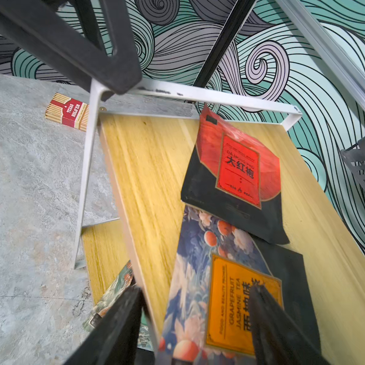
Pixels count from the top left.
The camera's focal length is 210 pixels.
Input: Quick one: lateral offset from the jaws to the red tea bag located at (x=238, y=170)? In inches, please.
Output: right 1.3
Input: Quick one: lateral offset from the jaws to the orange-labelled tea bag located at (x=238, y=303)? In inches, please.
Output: right 0.9
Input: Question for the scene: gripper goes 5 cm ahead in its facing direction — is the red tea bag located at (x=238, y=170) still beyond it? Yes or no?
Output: Yes
